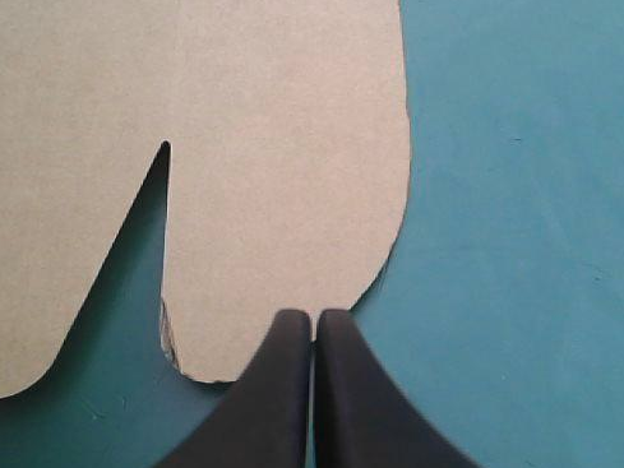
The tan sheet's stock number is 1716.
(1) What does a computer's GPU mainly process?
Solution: Graphics
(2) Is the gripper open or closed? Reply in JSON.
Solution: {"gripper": "closed"}
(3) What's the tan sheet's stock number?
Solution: 1716
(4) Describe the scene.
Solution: A flat tan piece that looks like cardboard, with rounded corners and a tapered slit, extends in from the top left over a teal surface. Two dark gripper fingers reach in from the bottom of the view, their tips close to the tan piece's lower edge.
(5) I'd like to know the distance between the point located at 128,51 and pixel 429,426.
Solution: The real-world distance between the point located at 128,51 and pixel 429,426 is approximately 241 millimeters.
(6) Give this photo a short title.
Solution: Cut cardboard on a teal surface
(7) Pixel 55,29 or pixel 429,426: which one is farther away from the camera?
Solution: Looking at pixel 55,29 and pixel 429,426, the one further back is pixel 55,29.
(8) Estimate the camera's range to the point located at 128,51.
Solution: In camera coordinates, the point located at 128,51 has a depth of 277 millimeters.
